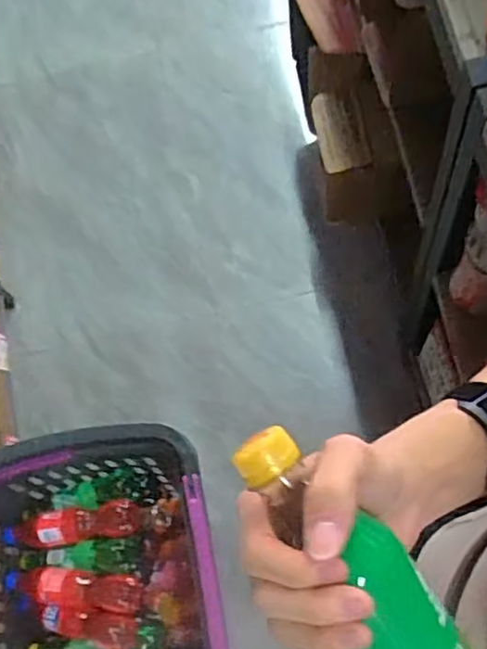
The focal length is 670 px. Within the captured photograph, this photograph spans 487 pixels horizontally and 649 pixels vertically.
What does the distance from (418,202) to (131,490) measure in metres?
0.745

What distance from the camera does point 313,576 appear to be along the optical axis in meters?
0.290

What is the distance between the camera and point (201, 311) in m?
1.752

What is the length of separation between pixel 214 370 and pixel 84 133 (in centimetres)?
78.7

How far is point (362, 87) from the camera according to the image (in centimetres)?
152.4

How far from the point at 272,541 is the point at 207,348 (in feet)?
4.625

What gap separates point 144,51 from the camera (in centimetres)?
209.0

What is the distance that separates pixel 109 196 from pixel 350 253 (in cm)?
67.2

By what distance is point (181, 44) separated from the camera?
2.112 m

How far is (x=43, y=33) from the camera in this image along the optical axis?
203.3cm

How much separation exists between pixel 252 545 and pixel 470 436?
16.1cm

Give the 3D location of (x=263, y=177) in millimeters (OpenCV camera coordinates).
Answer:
(67, -379, 1923)

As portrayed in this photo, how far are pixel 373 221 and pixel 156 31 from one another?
931 millimetres

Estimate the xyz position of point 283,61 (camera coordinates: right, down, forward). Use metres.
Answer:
(0.133, -0.746, 2.136)

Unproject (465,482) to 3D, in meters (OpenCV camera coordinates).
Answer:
(0.135, 0.097, 0.384)

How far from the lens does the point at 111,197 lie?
75.72 inches

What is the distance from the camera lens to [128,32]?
209.7 centimetres

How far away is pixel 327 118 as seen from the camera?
5.053 feet
